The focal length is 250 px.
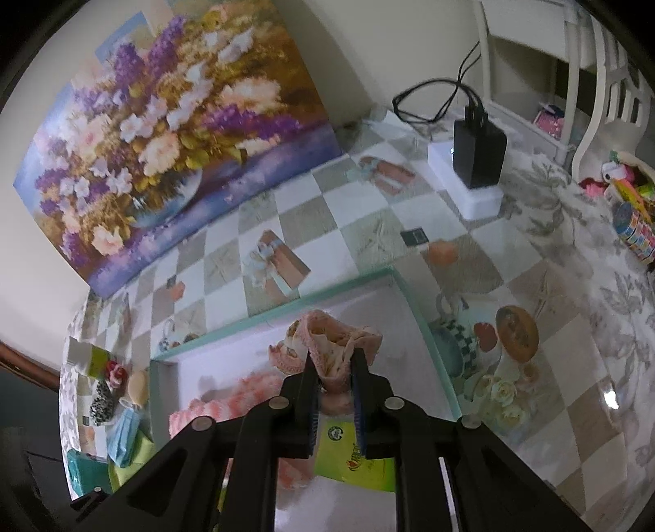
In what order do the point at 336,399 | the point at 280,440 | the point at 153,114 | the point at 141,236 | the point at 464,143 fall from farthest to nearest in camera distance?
the point at 141,236
the point at 153,114
the point at 464,143
the point at 336,399
the point at 280,440

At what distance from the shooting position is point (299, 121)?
0.290m

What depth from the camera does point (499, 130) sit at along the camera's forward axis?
0.154 meters

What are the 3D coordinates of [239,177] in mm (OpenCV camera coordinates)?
(-136, -163, 327)

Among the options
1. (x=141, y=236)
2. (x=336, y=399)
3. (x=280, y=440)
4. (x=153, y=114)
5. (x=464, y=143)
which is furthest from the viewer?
(x=141, y=236)

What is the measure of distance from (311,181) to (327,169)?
0.104 ft

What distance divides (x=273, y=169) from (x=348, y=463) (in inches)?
14.31

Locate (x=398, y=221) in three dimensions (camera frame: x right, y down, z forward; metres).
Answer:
(0.069, -0.070, 0.249)

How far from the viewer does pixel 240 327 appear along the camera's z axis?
0.729 feet

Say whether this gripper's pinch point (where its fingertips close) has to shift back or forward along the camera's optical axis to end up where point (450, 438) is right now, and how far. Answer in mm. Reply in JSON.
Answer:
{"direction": "back", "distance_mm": 69}

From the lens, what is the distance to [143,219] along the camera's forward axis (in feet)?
1.056

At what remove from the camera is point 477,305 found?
0.628 feet

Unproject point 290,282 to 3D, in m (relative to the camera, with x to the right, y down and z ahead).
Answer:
(-0.043, -0.006, 0.256)

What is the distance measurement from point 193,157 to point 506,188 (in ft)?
1.378

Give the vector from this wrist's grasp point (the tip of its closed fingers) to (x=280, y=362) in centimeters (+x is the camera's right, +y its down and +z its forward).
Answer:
(-3.2, 0.8, 1.5)

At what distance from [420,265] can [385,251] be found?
37 mm

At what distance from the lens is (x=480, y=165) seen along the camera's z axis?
18.2 cm

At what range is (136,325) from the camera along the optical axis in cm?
31.7

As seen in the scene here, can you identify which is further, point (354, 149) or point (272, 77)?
point (354, 149)

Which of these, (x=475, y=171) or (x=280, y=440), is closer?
(x=280, y=440)

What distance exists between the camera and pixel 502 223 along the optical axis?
0.711 ft

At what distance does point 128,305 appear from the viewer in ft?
1.155

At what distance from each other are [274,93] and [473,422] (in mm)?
376

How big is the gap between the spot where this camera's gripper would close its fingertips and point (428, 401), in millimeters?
95

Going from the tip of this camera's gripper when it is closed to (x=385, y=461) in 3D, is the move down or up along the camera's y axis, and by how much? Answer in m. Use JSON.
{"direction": "down", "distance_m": 0.079}

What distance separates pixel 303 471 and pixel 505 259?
26.0cm

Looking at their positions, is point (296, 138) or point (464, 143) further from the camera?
point (296, 138)
